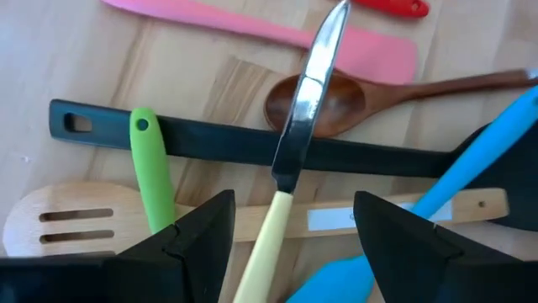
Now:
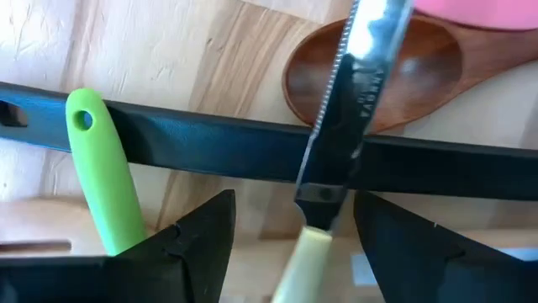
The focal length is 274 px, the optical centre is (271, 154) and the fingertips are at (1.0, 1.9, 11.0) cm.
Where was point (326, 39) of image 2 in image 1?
[289, 84]
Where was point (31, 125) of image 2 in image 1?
[94, 131]
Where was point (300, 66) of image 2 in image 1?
[274, 98]
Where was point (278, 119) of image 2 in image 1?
[260, 129]
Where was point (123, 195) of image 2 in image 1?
[162, 177]
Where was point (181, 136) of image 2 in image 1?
[203, 137]
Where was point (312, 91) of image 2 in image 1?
[281, 112]
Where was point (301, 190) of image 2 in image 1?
[276, 166]
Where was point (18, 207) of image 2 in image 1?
[73, 186]
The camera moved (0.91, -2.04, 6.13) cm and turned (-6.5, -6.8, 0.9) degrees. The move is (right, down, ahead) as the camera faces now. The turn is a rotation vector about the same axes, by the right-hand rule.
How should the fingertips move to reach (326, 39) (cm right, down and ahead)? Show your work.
Match in image 1: (289, 84)
Lens distortion: small
With the camera's turn undone = (289, 84) rotated by (6.5, 6.8, -0.9) degrees = (322, 48)
Disparity in y = 48 − 39 = 9 px, too small to triangulate
Depth ≈ 9.4 cm
Right of the camera = (x − centre x) × depth / focal length = (326 − 271) × 9.4 / 274 = 1.9 cm
Down from the camera = (y − centre y) × depth / focal length = (39 − 154) × 9.4 / 274 = -3.9 cm
From the fingertips = (right, down, depth) − fingertips = (1.9, -3.9, 9.4) − (1.0, 1.9, 11.0) = (0.9, -5.8, -1.6) cm
Between the fingers? no
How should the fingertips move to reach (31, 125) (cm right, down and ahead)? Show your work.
Match in image 1: (94, 131)
Lens distortion: small
With the camera's turn undone = (94, 131) rotated by (6.5, 6.8, -0.9) degrees = (134, 104)
Disparity in x = 134 − 31 = 103 px
Pixels from centre = 134 − 271 = -137 px
Depth = (focal length × move right − pixels from centre × move ahead) / disparity = (274 × 0.91 − (-137) × 6.13) / 103 = (249.34 − (-839.81)) / 103 = 1089.15 / 103 = 10.6 cm
Right of the camera = (x − centre x) × depth / focal length = (31 − 271) × 10.6 / 274 = -9.3 cm
Down from the camera = (y − centre y) × depth / focal length = (125 − 154) × 10.6 / 274 = -1.1 cm
From the fingertips = (right, down, depth) − fingertips = (-9.3, -1.1, 10.6) − (1.0, 1.9, 11.0) = (-10.3, -3.0, -0.4) cm
Between the fingers? no
